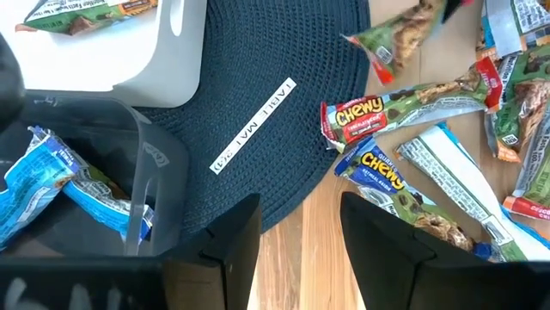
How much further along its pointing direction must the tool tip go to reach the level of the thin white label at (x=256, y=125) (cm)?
12.4 cm ahead.
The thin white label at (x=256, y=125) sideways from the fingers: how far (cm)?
Approximately 2.7 cm to the left.
